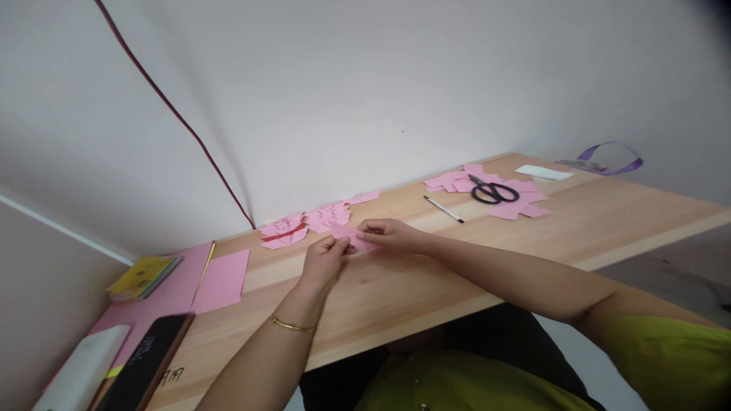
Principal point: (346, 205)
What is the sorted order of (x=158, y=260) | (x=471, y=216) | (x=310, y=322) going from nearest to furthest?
(x=310, y=322) → (x=471, y=216) → (x=158, y=260)

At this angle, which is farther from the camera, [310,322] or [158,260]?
[158,260]

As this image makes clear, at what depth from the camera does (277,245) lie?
17.78 inches

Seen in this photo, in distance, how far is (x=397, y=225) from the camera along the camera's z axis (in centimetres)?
31.1

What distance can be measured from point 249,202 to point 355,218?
0.280 metres

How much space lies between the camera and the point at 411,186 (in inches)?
20.70

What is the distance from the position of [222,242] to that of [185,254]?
104 millimetres

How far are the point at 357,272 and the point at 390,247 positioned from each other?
0.098 meters

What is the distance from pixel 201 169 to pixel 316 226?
36.3 cm

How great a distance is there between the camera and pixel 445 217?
1.344 feet

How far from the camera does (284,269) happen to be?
392 mm

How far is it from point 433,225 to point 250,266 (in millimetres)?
437

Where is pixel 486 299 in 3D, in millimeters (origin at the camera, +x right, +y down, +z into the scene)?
(208, 185, 269)

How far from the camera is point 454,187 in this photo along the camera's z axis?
1.591ft

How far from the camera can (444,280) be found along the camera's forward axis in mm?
302

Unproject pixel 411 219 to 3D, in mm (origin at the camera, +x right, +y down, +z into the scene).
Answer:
(152, 43, 422)

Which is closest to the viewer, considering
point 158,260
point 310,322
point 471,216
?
point 310,322

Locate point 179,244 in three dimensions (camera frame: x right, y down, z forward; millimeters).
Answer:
(-477, 147, 516)

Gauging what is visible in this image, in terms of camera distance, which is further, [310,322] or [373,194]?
[373,194]

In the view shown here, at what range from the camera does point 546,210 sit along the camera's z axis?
36.6cm

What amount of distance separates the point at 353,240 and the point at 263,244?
267 mm

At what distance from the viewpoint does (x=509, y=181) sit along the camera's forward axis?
0.456 m
